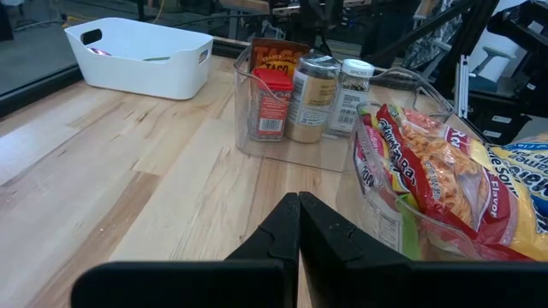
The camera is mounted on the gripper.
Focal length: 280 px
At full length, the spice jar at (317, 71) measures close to 11.7 cm.
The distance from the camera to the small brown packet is 38.3 cm.
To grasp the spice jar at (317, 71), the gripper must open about 5.5 cm.
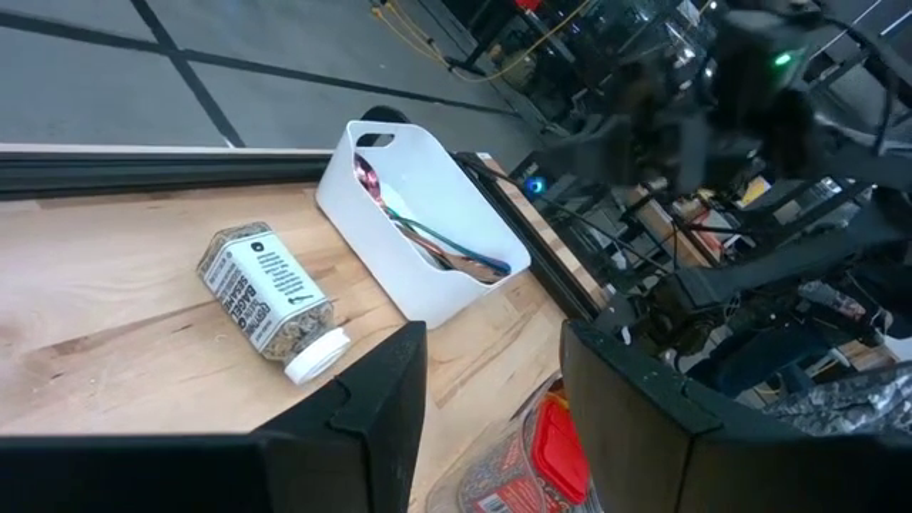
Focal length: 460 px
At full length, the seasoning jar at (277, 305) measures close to 11.0 cm.
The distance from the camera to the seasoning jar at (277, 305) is 28.5 cm.
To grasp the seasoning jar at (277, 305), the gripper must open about 5.5 cm.
